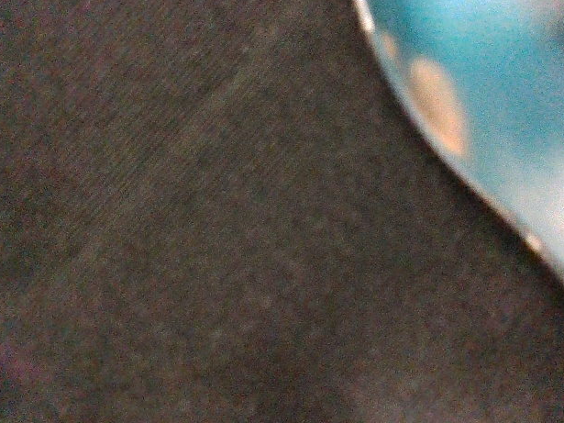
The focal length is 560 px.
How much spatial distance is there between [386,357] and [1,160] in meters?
0.041

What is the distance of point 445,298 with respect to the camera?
5.3 centimetres

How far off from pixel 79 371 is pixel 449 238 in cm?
3.8

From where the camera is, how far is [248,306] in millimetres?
53

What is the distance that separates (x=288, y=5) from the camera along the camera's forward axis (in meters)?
0.053

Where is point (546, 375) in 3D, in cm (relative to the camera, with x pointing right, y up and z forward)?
(2.5, -1.5, 5.3)

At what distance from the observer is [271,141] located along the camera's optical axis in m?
0.053

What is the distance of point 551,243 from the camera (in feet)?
0.168

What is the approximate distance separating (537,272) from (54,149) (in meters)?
0.047

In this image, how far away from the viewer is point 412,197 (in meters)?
0.053

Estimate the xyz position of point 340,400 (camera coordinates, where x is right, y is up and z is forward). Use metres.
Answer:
(0.006, -0.018, 0.053)

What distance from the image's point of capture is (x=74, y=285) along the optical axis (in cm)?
5.4

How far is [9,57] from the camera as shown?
5.4cm

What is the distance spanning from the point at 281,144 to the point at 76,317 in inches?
1.01

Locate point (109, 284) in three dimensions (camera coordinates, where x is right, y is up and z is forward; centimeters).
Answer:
(-1.7, -0.7, 5.4)

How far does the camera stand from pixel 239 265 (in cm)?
5.3

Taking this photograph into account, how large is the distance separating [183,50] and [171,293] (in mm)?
23

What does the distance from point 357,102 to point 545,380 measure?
0.032 metres
